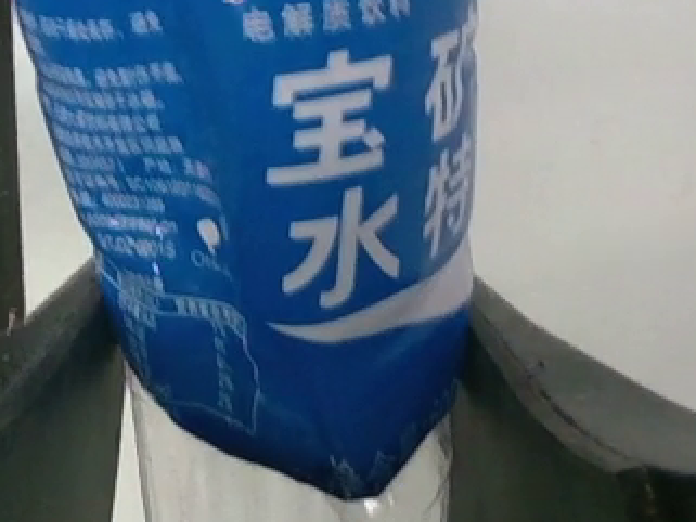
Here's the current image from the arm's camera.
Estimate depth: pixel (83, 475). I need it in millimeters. Approximately 108 millimeters.
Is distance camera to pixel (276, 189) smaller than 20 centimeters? Yes.
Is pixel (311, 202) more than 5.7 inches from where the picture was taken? No.
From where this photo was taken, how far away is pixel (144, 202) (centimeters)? Approximately 9.7 centimeters.
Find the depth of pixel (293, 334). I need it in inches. Approximately 3.8 inches.
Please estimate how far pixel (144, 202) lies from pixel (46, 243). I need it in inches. Approximately 9.6 inches.
